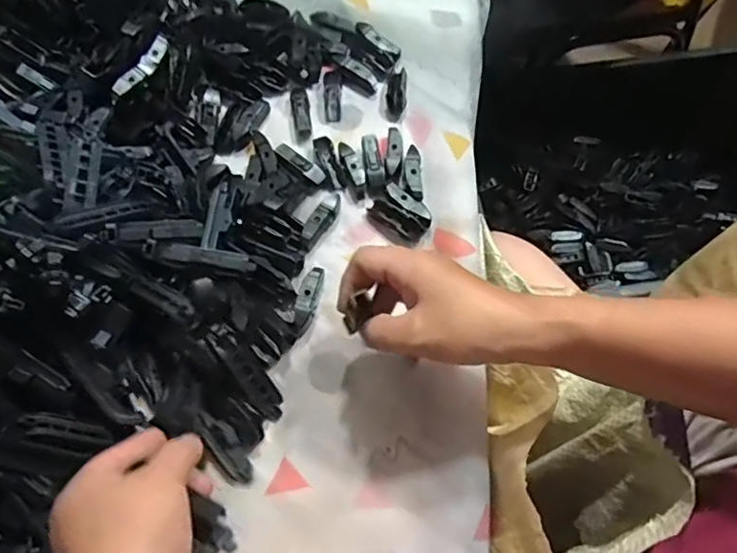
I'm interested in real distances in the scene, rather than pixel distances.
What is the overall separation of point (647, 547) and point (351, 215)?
1.021ft

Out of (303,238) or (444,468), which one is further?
(303,238)

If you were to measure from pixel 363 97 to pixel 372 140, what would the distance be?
0.060m

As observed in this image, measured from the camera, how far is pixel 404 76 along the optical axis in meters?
0.507

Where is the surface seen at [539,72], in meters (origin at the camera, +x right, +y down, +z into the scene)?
(0.281, -0.335, 0.890)

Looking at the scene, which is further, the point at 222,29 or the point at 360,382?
the point at 222,29

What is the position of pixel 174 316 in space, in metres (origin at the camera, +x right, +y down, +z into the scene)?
(-0.131, 0.027, 0.377)

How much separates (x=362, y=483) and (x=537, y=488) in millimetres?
215

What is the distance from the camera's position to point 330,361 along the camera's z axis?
410mm

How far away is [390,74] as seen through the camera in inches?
20.51

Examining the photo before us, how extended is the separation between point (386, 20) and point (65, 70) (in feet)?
0.979

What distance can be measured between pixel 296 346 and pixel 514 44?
56.8 centimetres

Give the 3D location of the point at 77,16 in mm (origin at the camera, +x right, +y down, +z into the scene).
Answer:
(-264, -236, 508)

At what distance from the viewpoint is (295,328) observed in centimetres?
41.2

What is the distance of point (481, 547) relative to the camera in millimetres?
343

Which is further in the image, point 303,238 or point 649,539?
point 303,238

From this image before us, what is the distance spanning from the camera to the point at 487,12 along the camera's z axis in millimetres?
584

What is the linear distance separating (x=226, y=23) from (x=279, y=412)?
0.381 meters

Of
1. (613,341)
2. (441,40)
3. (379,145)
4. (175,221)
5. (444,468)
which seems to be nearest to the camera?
(613,341)

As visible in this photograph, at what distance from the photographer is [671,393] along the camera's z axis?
1.072ft

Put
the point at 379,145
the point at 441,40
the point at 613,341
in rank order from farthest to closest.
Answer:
the point at 441,40, the point at 379,145, the point at 613,341

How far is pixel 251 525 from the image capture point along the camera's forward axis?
362mm

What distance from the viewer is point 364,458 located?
0.379 meters
